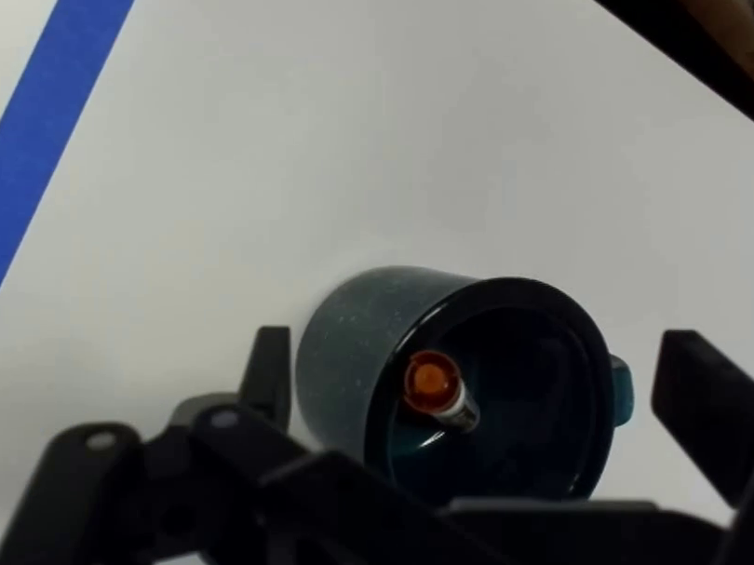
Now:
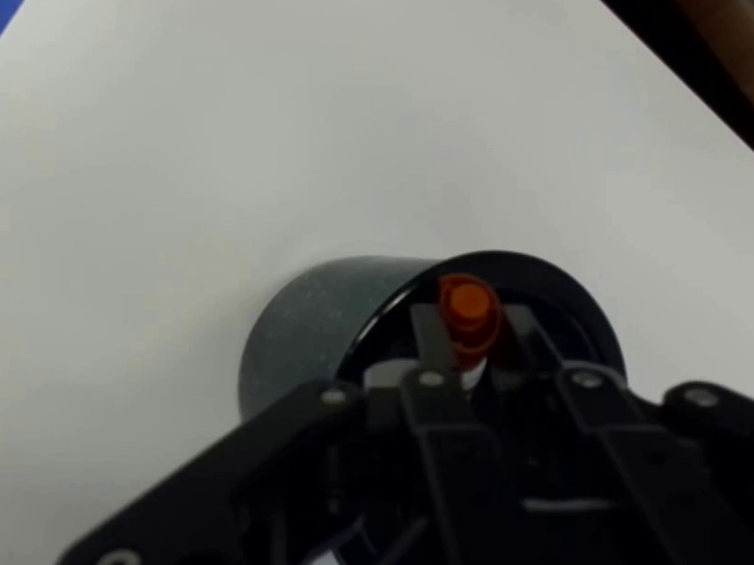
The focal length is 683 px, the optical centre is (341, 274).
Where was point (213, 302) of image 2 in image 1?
[276, 308]
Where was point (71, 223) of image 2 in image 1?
[158, 258]
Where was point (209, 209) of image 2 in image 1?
[266, 232]
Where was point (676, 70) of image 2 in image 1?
[669, 50]
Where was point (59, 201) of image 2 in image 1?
[147, 241]
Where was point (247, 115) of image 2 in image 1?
[289, 150]
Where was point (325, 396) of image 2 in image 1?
on the gripper
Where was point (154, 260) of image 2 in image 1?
[225, 279]
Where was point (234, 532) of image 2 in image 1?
on the gripper
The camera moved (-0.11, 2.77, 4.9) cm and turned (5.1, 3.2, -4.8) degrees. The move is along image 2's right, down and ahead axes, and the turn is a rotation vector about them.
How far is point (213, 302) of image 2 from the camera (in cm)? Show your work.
Same point in image 1: (276, 308)
Lens distortion: small
Without the rotation = (276, 308) rotated by (-5.1, -3.2, 4.8) degrees = (231, 362)
Parallax in y = 362 - 302 = 60 px
Pixels from centre = 362 - 274 = 88 px
Depth = (focal length · move down - pixels from centre · move ahead) / parallax = (683 · 2.77 - 88 · 4.9) / 60 = (1891.91 - 431.2) / 60 = 1460.71 / 60 = 24.3 cm
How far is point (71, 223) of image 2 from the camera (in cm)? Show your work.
Same point in image 1: (158, 258)
Lens distortion: small
Without the rotation = (158, 258) rotated by (-5.1, -3.2, 4.8) degrees = (116, 302)
Parallax in y = 302 - 223 = 79 px
Pixels from centre = 302 - 274 = 28 px
Depth = (focal length · move down - pixels from centre · move ahead) / parallax = (683 · 2.77 - 28 · 4.9) / 79 = (1891.91 - 137.2) / 79 = 1754.71 / 79 = 22.2 cm
